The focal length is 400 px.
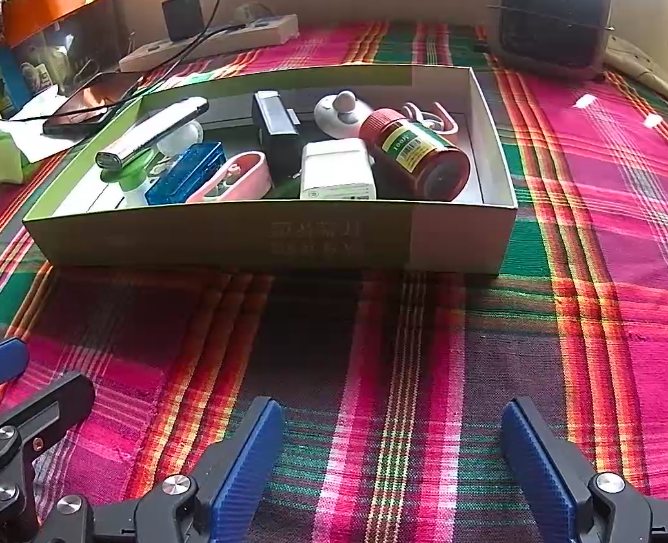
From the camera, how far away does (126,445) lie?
4.73 inches

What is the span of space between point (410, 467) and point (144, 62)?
569 mm

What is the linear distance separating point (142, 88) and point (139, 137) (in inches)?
11.00

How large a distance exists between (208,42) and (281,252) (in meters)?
0.422

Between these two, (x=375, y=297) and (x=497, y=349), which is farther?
(x=375, y=297)

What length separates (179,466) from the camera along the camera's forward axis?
0.114m

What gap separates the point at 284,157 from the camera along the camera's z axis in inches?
7.90

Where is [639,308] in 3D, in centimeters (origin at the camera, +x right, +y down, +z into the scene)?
(12.8, 1.3, 13.0)

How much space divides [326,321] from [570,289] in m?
0.100

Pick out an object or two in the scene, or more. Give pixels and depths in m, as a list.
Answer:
- red bottle (421, 155): 0.161 m
- small black heater (553, 16): 0.265 m
- open cardboard box (263, 242): 0.155 m
- pink case (233, 181): 0.193 m
- white block (337, 171): 0.173 m

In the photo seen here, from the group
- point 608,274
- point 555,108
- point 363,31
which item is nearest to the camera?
point 608,274

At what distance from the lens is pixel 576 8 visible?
0.249 meters

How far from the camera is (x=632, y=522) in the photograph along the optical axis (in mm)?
47

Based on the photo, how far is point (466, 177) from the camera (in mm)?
173

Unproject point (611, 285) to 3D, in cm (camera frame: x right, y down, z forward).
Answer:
(11.8, 0.4, 14.0)

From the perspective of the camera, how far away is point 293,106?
0.256 metres

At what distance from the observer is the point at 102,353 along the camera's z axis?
14.9 cm

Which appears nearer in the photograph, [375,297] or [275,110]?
[375,297]
